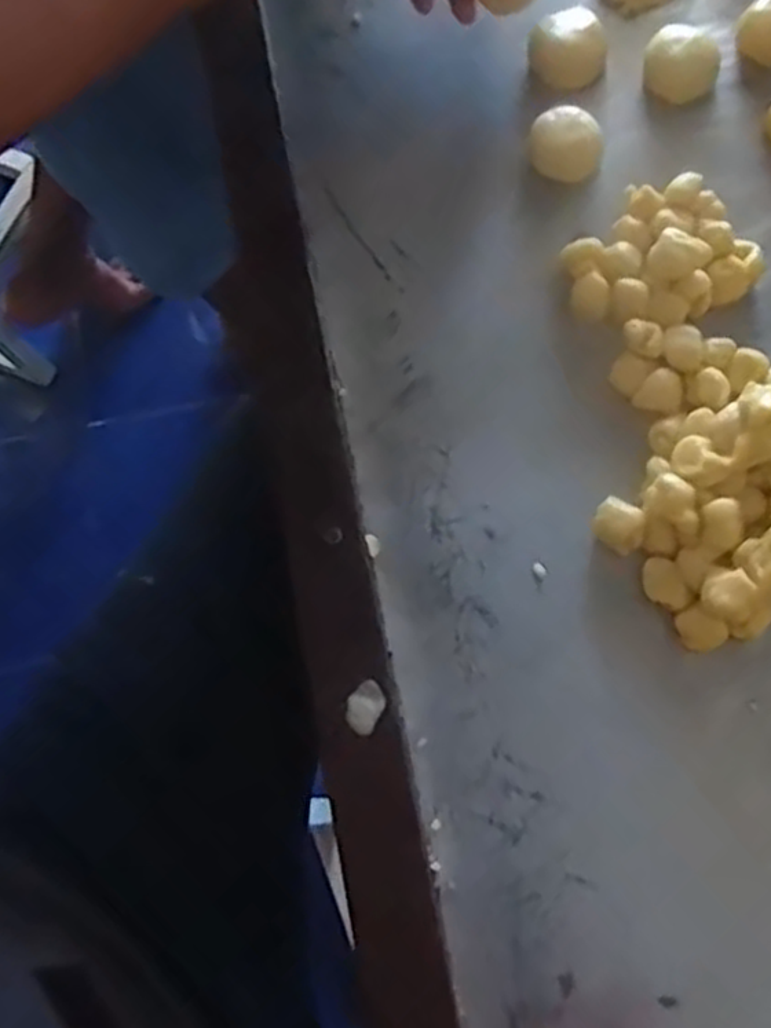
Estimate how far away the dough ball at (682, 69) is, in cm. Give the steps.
Opposite edges: (682, 24), (682, 105)
True size ≈ 4.3 cm
Size in the image = 105 − 24 = 81 px
Focal length ≈ 940 px
Depth = focal length × true size ÷ size in the image = 940 × 4.3 ÷ 81 = 49.9 cm
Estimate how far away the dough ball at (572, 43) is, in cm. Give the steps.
Opposite edges: (572, 7), (572, 91)
True size ≈ 4.5 cm
Size in the image = 91 − 7 = 84 px
Depth = focal length × true size ÷ size in the image = 940 × 4.5 ÷ 84 = 50.4 cm
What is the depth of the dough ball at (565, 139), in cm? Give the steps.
Opposite edges: (566, 104), (566, 184)
True size ≈ 4.1 cm
Size in the image = 184 − 104 = 80 px
Depth = focal length × true size ÷ size in the image = 940 × 4.1 ÷ 80 = 48.2 cm
